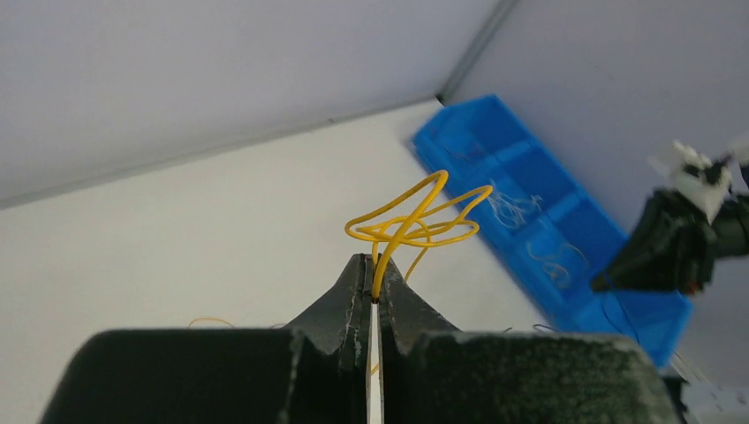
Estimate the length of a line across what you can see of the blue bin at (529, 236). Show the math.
Actual span ≈ 62.0 cm
Edge pixels: (436, 115), (667, 361)
Span in pixels = √((667 − 436)² + (361 − 115)²) = 337 px
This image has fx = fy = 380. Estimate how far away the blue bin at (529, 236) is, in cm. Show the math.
Depth = focal length × actual span ÷ span in pixels = 380 × 62.0 ÷ 337 = 69.9 cm
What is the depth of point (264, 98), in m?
0.64
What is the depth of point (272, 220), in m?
0.63
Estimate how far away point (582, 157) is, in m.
0.85
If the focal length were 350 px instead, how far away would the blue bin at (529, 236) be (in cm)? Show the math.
Depth = focal length × actual span ÷ span in pixels = 350 × 62.0 ÷ 337 = 64.4 cm
